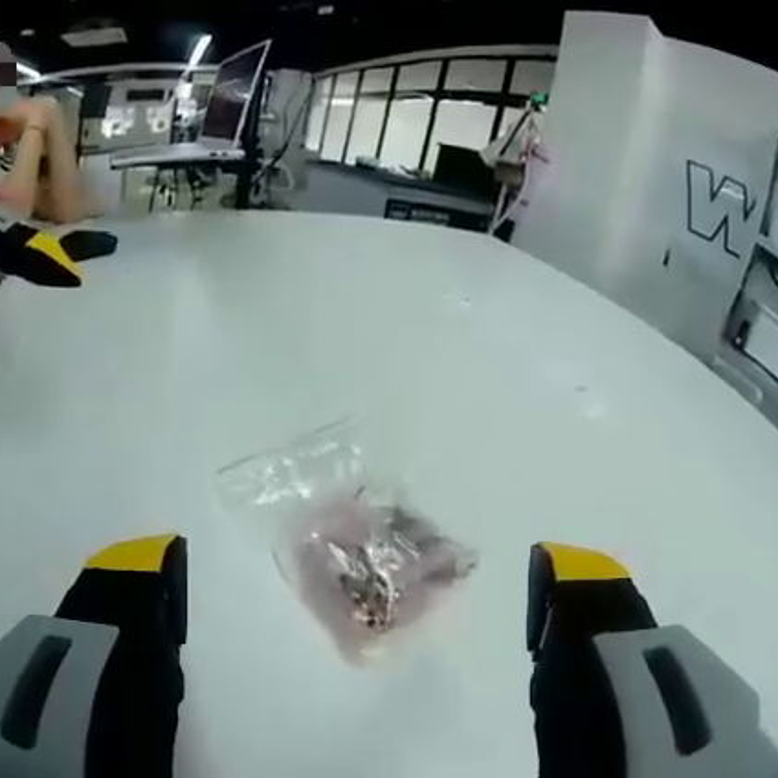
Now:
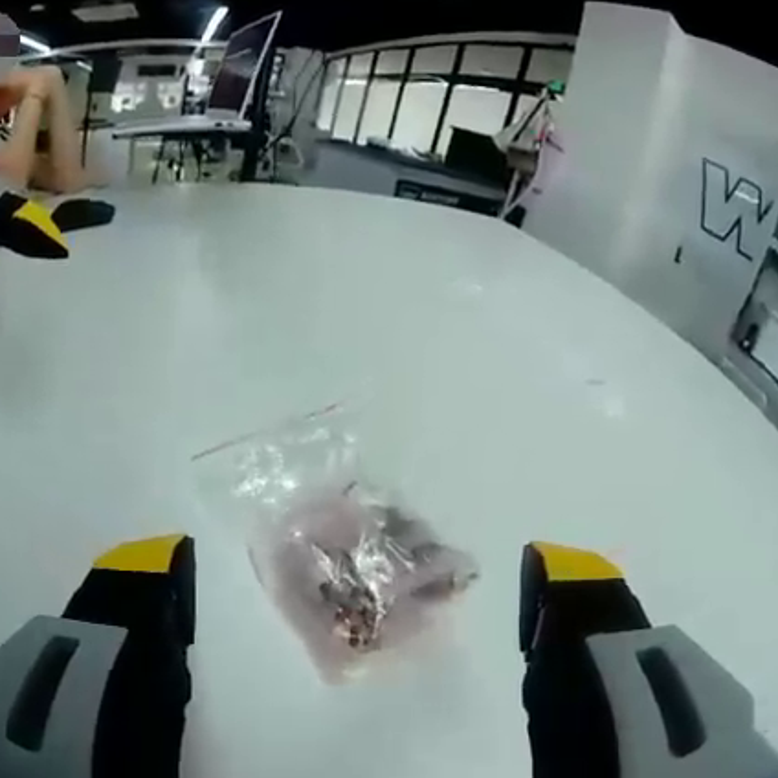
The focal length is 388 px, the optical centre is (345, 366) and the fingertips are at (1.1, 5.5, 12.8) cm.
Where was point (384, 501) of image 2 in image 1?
[390, 502]
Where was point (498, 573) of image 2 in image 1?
[495, 563]
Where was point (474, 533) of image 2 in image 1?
[476, 530]
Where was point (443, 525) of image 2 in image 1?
[443, 521]
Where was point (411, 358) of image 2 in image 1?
[408, 375]
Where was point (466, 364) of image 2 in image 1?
[460, 377]
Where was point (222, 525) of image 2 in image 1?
[246, 532]
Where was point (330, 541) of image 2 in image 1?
[345, 539]
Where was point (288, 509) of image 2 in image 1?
[305, 514]
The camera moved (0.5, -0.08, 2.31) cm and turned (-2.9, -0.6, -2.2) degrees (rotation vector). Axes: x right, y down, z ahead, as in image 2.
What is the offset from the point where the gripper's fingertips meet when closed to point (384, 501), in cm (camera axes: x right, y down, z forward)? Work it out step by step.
Match in image 1: (390, 502)
Lens distortion: too large to triangulate
Depth by eye ≈ 18.4 cm
Right of the camera ≈ 1.9 cm
Down from the camera ≈ 6.8 cm
From the fingertips = (right, down, depth) - fingertips = (1.9, 6.8, 18.4) - (1.1, 5.5, 12.8) = (0.8, 1.3, 5.6) cm
If I closed now, would that point be between the fingertips? no
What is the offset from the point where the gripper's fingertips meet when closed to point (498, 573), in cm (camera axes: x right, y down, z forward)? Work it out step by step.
Match in image 1: (495, 563)
Lens distortion: large, but it has little effect on this depth
Without the rotation = (495, 563) rotated by (2.9, 0.6, 2.2) degrees = (489, 545)
Disparity in y = 545 - 573 = -28 px
Pixels from centre = 545 - 366 = 179 px
Depth = (focal length × move down - pixels from centre × move ahead) / disparity = (388 × (-0.08) - 179 × 2.31) / (-28) = (-31.04 - 413.49) / (-28) = -444.53 / (-28) = 15.9 cm
Right of the camera ≈ 7.4 cm
Down from the camera ≈ 10.1 cm
From the fingertips = (right, down, depth) - fingertips = (7.4, 10.1, 15.9) - (1.1, 5.5, 12.8) = (6.3, 4.6, 3.1) cm
If I closed now, would that point be between the fingertips? no
